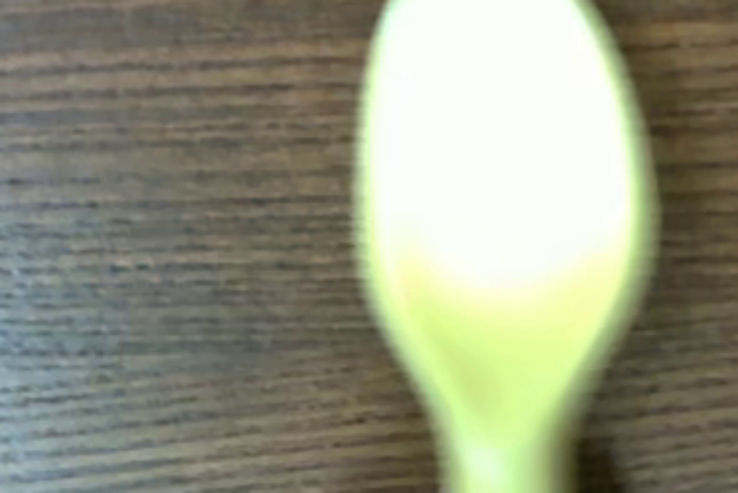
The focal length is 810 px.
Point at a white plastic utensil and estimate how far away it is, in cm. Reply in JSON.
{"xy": [504, 161], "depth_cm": 9.9}
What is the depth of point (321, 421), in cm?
10.1
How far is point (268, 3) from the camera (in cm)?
10.8
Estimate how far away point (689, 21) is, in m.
0.108
